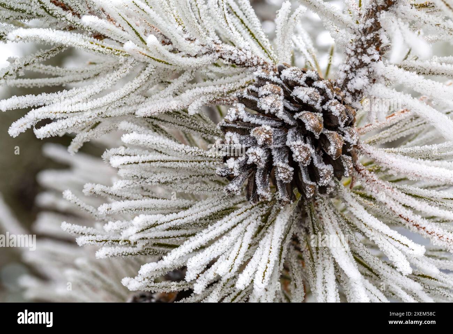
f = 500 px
- the pine cone located at x=288, y=136, width
1) 5 inches 2) 2 inches 3) 3 inches
- 2) 2 inches
- What's the camera depth reading for the pine cone located at x=288, y=136?
1) 3 inches 2) 4 inches 3) 11 inches 4) 7 inches
- 4) 7 inches
